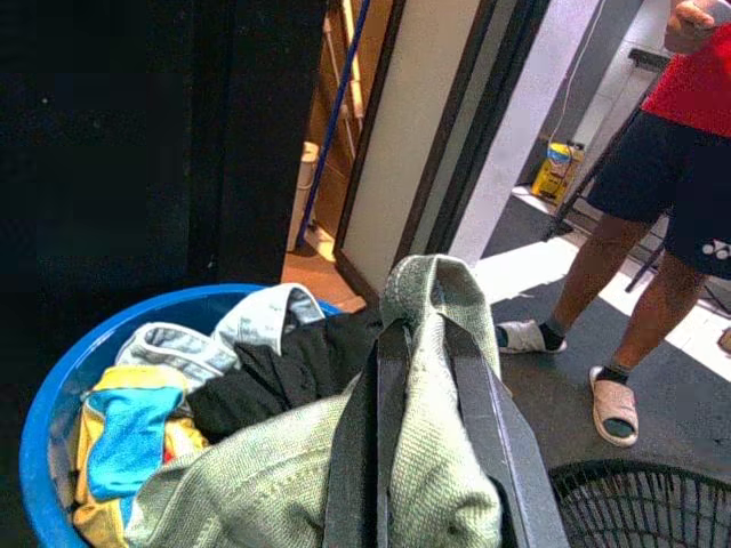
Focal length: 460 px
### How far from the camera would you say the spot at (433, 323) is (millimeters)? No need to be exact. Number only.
94

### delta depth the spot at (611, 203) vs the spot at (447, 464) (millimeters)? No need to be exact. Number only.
1017

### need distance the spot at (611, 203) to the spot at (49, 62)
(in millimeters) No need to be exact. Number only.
1108

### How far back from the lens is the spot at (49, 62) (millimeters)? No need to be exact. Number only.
308

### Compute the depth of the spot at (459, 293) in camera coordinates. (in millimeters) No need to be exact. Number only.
111

